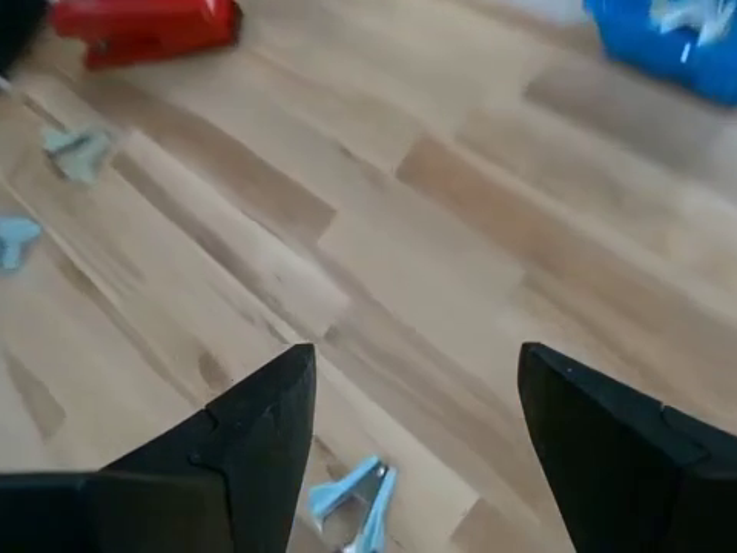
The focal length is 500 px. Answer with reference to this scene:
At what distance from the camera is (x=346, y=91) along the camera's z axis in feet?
1.280

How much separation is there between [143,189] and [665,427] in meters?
0.460

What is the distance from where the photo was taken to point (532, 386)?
9.8cm

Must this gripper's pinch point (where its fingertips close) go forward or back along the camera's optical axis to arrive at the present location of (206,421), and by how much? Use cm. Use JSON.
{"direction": "back", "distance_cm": 3.9}

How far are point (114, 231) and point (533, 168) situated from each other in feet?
1.184

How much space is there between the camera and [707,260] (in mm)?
280

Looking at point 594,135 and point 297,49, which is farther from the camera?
point 297,49

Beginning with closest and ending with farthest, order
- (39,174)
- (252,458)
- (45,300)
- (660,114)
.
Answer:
1. (252,458)
2. (660,114)
3. (45,300)
4. (39,174)

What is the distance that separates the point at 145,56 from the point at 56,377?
0.304 m

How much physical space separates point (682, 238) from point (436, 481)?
208mm

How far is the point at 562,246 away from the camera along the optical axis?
31.0 centimetres

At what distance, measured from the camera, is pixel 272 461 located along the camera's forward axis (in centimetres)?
7.5

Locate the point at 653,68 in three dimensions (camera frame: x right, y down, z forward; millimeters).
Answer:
(179, -131, 305)

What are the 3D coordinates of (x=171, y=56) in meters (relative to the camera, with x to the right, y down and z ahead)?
(-0.185, -0.207, 0.467)

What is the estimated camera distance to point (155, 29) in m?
0.434

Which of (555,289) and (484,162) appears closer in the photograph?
(555,289)

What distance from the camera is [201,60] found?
453 millimetres

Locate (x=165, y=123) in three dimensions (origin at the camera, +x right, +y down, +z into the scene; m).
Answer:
(-0.185, -0.139, 0.453)

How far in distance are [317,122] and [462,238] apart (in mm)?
155

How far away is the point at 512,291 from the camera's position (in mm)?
316

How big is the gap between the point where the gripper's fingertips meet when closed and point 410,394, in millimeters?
225

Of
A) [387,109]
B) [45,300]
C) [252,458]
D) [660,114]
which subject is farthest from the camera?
[45,300]

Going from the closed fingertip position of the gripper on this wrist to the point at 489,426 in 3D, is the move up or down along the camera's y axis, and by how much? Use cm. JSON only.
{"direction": "down", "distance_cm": 7.4}

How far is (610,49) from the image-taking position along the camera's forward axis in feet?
1.032

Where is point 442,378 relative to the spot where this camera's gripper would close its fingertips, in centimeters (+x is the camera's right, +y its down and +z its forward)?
(3.6, 4.7, 21.1)

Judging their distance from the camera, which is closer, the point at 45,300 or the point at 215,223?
the point at 215,223

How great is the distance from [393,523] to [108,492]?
31.2 centimetres
